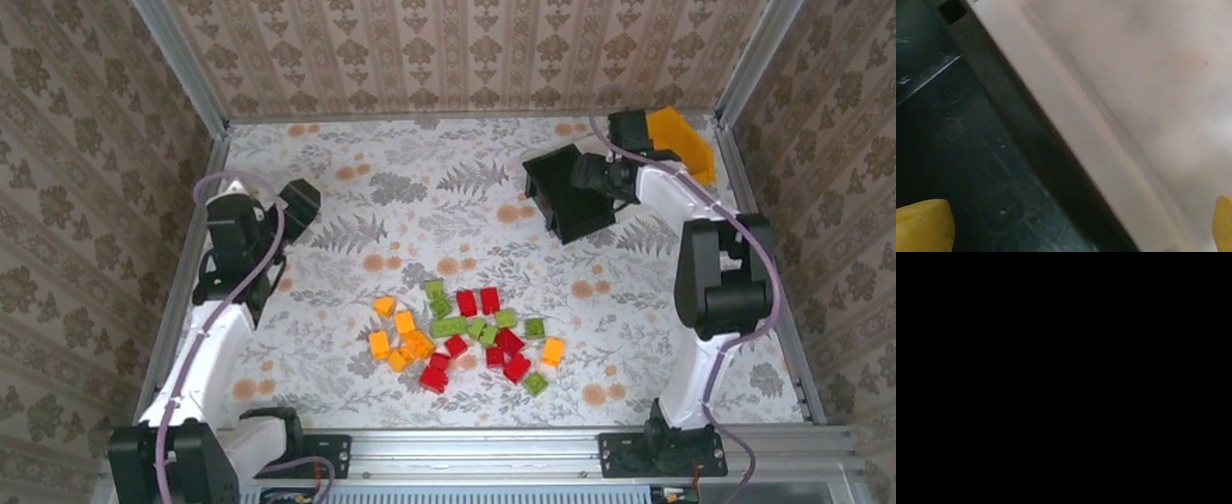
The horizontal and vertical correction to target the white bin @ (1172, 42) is 4.5 cm to the right and 2.1 cm up.
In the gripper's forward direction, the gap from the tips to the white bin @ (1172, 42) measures 8.8 cm.
